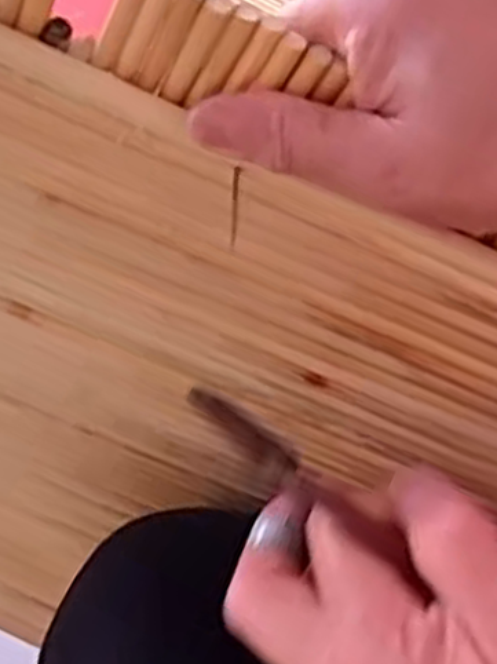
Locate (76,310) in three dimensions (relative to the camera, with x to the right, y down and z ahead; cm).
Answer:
(-5.9, -0.8, 34.9)

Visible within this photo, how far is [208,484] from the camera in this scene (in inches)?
17.15

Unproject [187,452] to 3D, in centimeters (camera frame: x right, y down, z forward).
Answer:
(-2.4, 5.0, 42.1)

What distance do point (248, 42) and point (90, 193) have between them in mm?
75

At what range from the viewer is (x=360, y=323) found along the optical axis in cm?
32.0

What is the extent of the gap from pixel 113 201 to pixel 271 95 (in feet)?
0.21

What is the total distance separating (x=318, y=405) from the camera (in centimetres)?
36.4

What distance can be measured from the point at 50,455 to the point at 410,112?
0.898 ft

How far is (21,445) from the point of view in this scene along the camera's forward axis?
448mm

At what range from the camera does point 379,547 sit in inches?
10.05

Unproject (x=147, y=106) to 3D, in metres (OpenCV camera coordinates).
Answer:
(-0.027, -0.061, 0.263)

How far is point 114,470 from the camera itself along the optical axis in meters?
0.45

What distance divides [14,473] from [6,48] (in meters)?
0.26

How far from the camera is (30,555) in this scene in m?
0.56

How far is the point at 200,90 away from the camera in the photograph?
0.860 ft

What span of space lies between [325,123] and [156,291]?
106 millimetres

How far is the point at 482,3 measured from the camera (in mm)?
227
